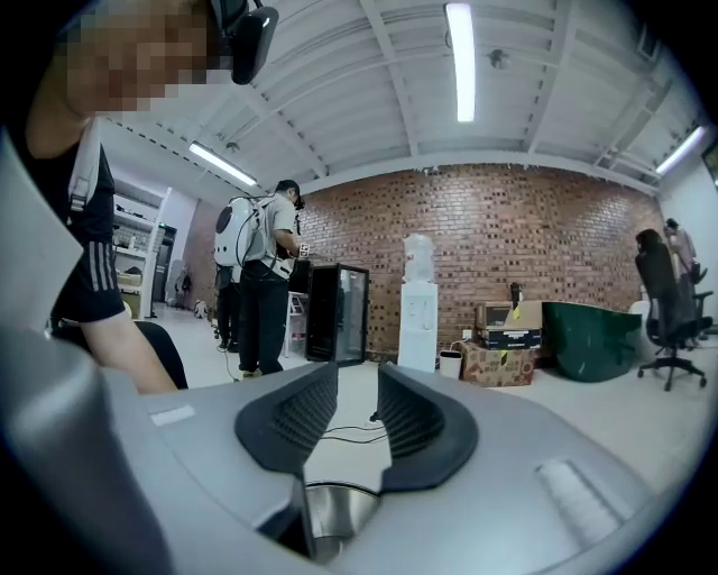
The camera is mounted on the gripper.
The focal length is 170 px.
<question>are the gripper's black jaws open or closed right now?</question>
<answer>Open</answer>
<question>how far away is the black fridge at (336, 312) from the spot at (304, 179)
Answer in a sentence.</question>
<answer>Taking depth into account, the spot at (304, 179) and the black fridge at (336, 312) are 7.6 ft apart.</answer>
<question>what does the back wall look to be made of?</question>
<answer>Brick</answer>
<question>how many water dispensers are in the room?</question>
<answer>There is one water dispenser.</answer>
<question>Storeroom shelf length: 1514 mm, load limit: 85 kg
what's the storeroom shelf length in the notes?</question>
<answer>The storeroom shelf is listed as 1514 mm long.</answer>
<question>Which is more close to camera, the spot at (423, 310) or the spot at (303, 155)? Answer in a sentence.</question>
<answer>Of the spot at (423, 310) and the spot at (303, 155), nearest the camera position is the spot at (423, 310).</answer>
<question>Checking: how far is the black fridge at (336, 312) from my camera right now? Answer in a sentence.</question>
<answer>Looking through the camera, the black fridge at (336, 312) is about 5.6 ft away.</answer>
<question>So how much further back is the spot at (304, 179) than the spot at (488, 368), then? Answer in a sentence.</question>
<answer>The distance from the camera to the spot at (304, 179) exceeds that to the spot at (488, 368) by 4.8 ft.</answer>
